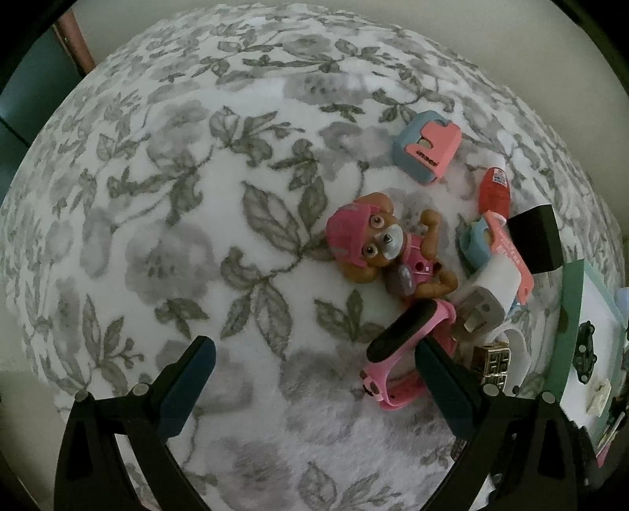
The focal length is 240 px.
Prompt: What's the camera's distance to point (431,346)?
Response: 9.5 centimetres.

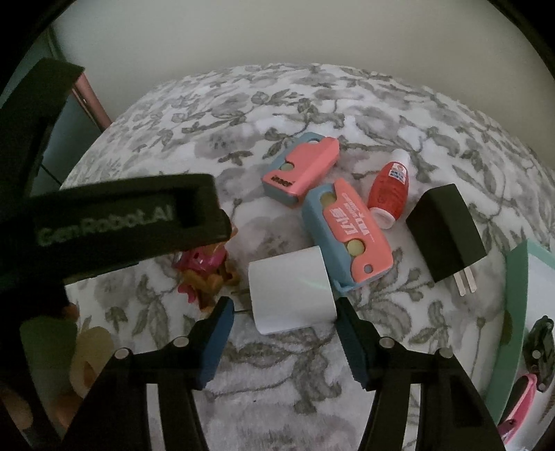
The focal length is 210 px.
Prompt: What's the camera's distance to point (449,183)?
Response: 14.1 centimetres.

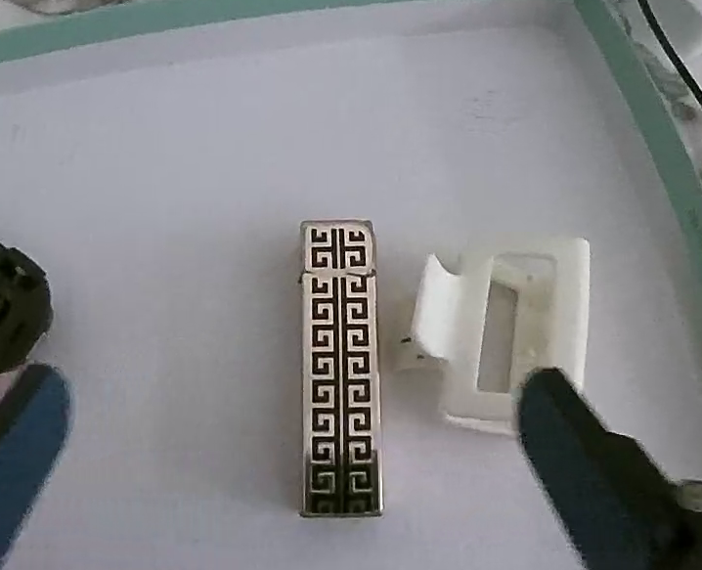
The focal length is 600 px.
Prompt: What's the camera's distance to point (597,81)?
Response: 20.2 centimetres.

